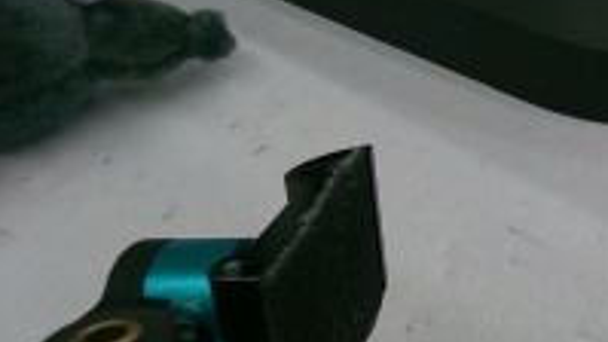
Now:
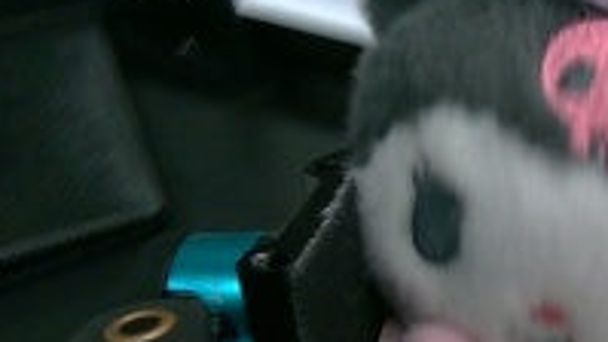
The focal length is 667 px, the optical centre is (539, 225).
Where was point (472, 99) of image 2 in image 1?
out of view
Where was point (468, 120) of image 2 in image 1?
out of view
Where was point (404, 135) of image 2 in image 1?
out of view
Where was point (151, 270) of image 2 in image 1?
on the gripper
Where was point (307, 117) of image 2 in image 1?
out of view
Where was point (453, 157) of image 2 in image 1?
out of view
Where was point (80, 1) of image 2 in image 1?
out of view
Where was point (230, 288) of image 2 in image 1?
on the gripper
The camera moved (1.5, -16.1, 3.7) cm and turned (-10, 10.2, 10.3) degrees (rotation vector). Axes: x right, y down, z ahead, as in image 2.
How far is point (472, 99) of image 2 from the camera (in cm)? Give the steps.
In image 1: out of view, so can't triangulate
Estimated depth ≈ 8.3 cm
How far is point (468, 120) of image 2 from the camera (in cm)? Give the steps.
In image 1: out of view, so can't triangulate
Estimated depth ≈ 8.2 cm
